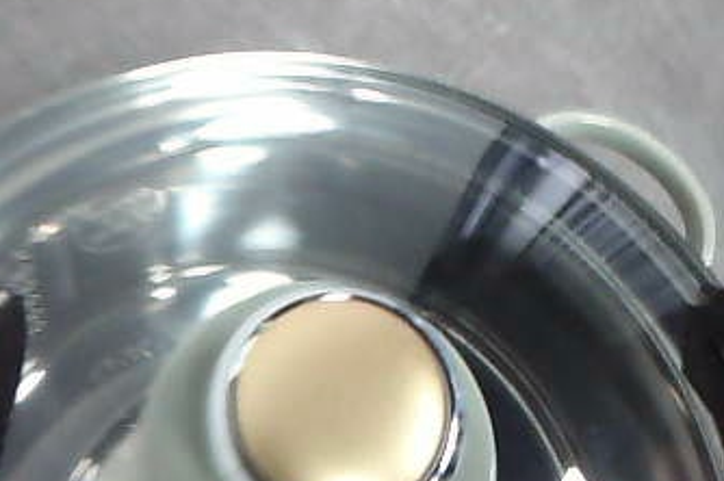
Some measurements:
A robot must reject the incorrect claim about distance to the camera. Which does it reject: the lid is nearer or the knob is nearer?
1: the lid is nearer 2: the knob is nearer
1: the lid is nearer
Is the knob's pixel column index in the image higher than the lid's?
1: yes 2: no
1: yes
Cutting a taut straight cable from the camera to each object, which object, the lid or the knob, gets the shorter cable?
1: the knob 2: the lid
1: the knob
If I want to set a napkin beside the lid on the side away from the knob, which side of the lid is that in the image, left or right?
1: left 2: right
1: left
